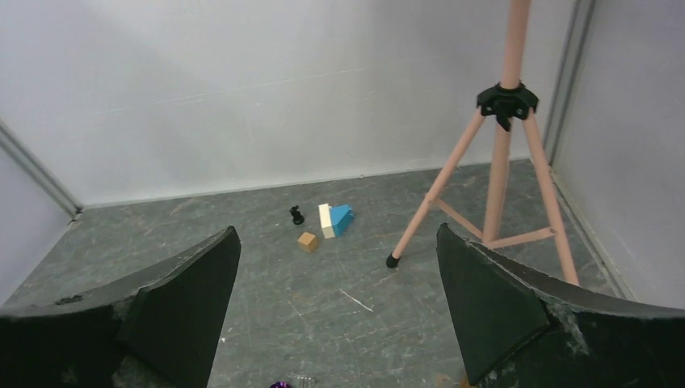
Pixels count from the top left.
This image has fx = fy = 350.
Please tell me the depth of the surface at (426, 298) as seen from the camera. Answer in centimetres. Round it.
54 centimetres
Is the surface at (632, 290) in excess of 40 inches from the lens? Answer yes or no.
No
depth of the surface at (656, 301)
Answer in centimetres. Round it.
46 centimetres
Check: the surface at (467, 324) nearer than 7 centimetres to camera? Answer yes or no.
No
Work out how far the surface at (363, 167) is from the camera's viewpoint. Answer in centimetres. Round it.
80 centimetres
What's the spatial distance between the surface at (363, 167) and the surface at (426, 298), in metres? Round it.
0.35 metres
